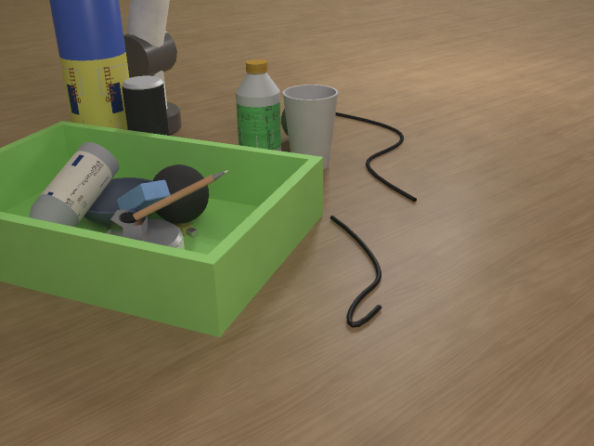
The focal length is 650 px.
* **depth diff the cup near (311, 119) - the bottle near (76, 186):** 171 mm
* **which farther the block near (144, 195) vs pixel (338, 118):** Pixel (338, 118)
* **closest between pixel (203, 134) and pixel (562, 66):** Pixel (203, 134)
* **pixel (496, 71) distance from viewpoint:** 1387 mm
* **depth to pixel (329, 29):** 1821 mm
